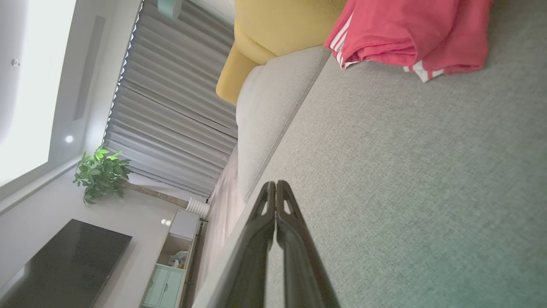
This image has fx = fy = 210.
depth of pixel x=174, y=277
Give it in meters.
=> 2.187 m
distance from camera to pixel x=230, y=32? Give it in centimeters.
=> 308.5 cm
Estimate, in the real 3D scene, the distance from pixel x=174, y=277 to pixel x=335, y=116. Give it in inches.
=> 99.6 in
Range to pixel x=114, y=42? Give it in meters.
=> 2.880 m
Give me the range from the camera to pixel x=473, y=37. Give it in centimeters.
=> 12.6 cm
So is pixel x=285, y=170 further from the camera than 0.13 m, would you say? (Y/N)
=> Y
